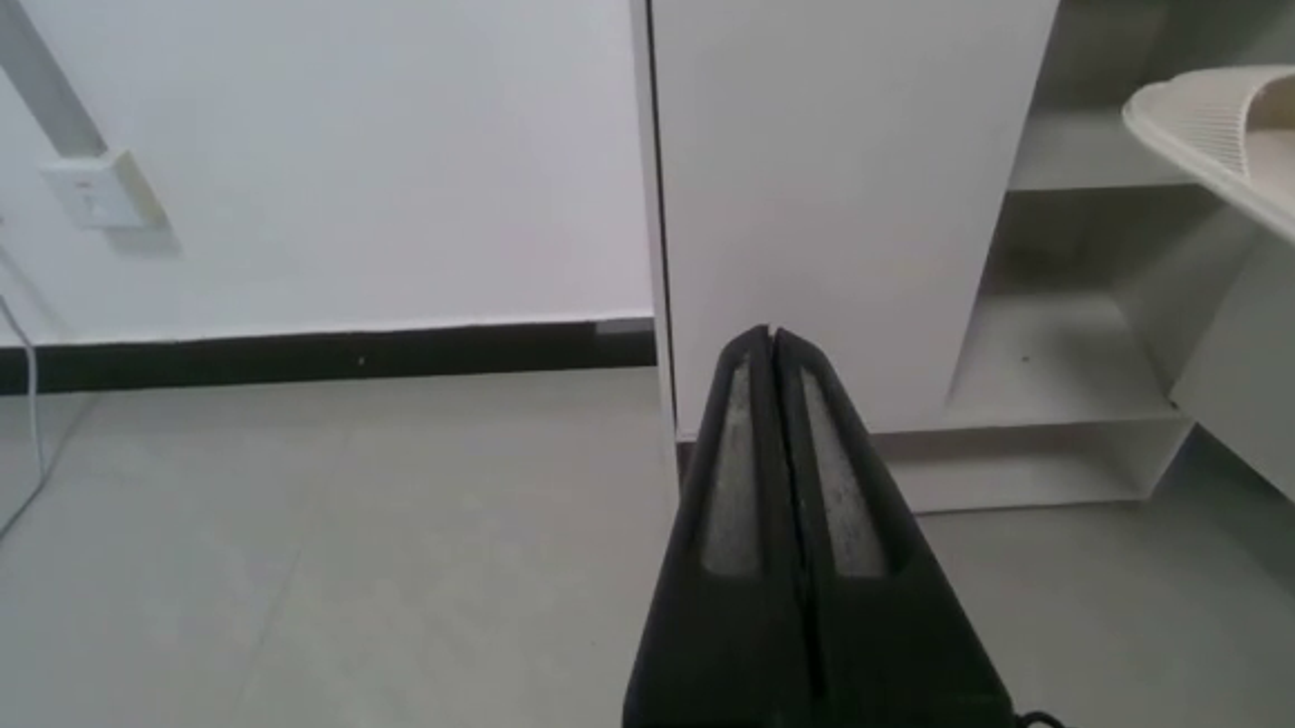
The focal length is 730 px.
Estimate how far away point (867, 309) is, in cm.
45.9
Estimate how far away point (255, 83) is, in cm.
55.9
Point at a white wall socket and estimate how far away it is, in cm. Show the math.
Pixel: (101, 188)
Endpoints: (96, 160), (108, 226)
Size in pixels = √((108 − 96)² + (226 − 160)²) = 67 px
True size ≈ 5.6 cm
Distance from the camera = focal length × true size ÷ size in pixels = 730 × 5.6 ÷ 67 = 61.0 cm
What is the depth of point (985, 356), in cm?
58.2
